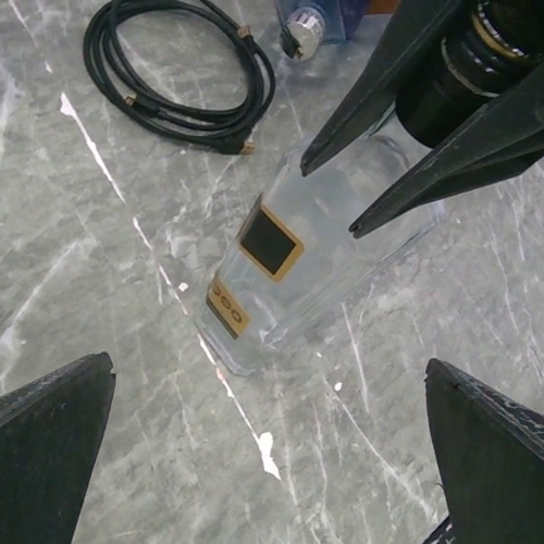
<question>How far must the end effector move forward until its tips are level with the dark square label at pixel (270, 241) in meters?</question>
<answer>0.113</answer>
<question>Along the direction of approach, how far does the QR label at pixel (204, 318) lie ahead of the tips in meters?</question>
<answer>Not in this picture</answer>
